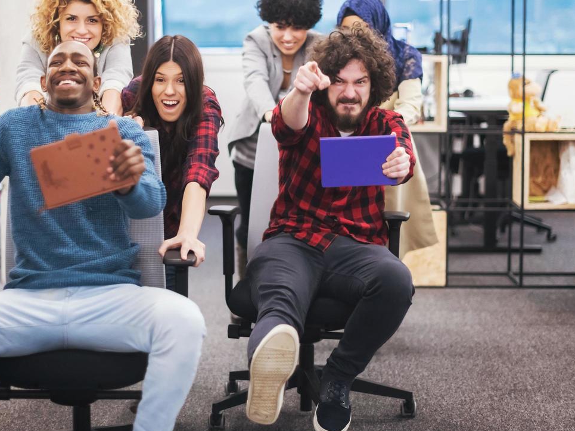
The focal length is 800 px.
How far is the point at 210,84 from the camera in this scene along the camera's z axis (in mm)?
6573

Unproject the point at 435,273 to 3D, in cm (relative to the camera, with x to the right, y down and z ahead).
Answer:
(75, 30, 418)

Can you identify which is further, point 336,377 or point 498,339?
point 498,339

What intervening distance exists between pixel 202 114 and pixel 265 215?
1.21ft

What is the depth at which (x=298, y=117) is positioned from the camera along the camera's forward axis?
2.24 m

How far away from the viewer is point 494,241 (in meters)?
5.17

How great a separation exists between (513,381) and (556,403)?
22 centimetres

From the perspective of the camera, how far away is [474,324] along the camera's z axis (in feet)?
11.6

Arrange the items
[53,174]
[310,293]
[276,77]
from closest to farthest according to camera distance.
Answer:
[53,174] → [310,293] → [276,77]

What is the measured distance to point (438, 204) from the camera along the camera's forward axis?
435 centimetres

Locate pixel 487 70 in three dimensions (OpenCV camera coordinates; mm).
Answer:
(1631, -1188, 6641)

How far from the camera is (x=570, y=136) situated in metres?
4.15

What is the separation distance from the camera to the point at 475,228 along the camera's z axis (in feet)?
19.6

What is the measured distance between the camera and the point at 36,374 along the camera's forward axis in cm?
170

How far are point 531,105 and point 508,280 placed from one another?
94 centimetres

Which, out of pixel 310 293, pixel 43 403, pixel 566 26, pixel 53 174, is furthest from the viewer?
pixel 566 26

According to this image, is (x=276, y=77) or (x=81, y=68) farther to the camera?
(x=276, y=77)

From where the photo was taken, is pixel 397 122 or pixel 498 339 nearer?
pixel 397 122

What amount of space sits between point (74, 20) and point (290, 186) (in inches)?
32.7

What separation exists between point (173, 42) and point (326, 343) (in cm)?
152

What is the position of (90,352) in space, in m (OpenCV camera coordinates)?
(-0.42, 0.30, 1.72)

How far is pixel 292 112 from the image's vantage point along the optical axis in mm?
2236

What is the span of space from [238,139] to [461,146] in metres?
3.78
